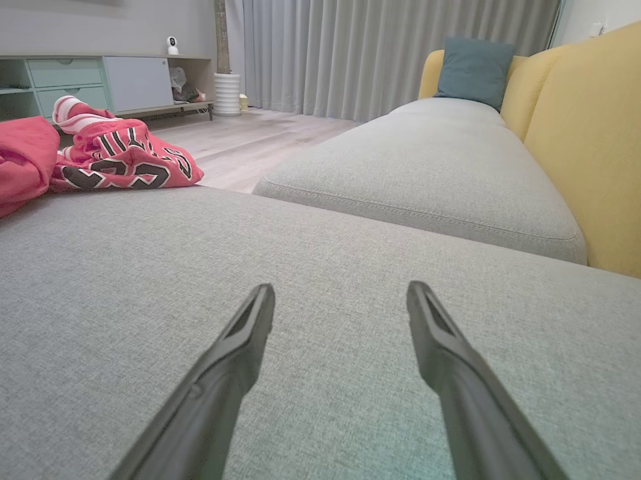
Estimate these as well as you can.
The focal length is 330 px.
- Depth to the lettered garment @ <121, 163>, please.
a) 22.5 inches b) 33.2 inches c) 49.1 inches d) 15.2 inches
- d
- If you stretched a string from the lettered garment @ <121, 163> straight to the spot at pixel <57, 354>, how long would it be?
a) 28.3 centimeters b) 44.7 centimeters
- a
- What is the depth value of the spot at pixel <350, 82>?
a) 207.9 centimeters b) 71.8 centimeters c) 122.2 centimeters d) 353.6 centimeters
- d
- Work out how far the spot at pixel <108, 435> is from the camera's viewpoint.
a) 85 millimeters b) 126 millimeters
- b
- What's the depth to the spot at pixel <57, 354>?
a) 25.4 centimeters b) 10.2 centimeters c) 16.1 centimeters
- c
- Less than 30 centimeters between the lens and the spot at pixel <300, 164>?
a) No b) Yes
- a
